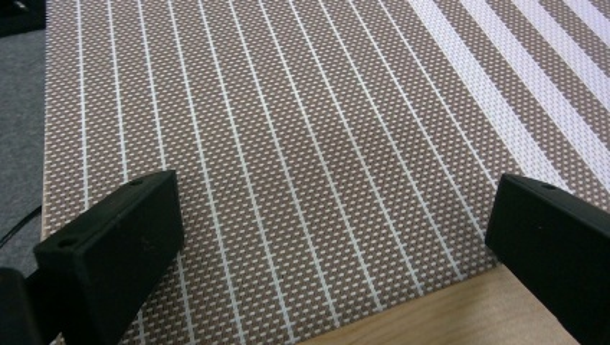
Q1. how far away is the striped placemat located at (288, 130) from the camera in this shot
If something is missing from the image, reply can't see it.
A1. ~113 mm.

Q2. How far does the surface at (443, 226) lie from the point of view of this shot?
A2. ~98 mm.

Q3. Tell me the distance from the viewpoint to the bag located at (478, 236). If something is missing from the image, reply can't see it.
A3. can't see it

